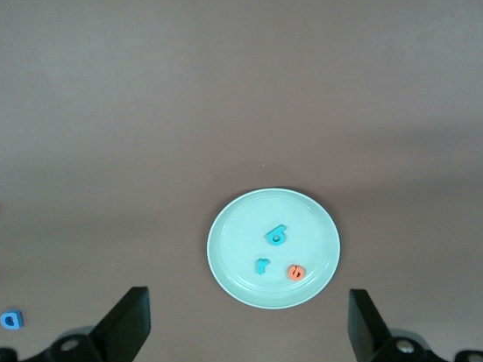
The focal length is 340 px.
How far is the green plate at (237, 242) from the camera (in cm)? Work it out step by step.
Real size ≈ 19.9 cm
Opposite edges: (207, 248), (340, 248)
Size in the image = 340 − 207 = 133 px
Depth = focal length × real size / size in the image = 340 × 19.9 / 133 = 50.9 cm
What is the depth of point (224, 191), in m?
0.51
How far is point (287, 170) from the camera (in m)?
0.50
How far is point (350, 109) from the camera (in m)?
0.48
